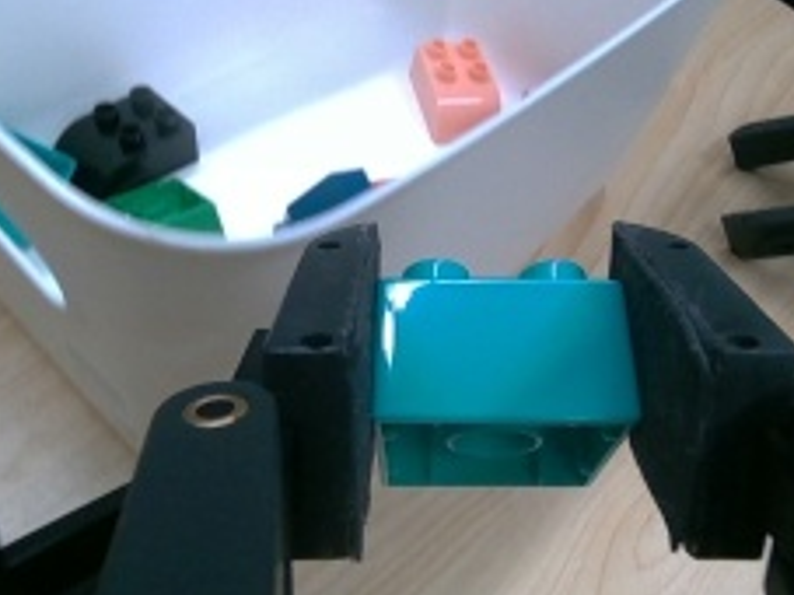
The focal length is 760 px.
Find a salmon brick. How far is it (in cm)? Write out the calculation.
Pixel: (459, 85)
Edges: (416, 100), (492, 72)
Size in pixels = sqrt((492 - 416)^2 + (100 - 72)^2) = 81 px
True size: about 3.7 cm
Distance = focal length * true size / size in pixels = 760 * 3.7 / 81 = 34.7 cm
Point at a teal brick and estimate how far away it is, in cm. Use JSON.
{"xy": [505, 376], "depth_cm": 9.1}
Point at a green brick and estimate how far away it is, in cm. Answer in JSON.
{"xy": [166, 201], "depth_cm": 27.9}
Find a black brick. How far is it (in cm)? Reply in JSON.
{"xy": [131, 138], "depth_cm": 28.4}
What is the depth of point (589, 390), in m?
0.091
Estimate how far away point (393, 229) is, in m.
0.154
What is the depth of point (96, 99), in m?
0.305
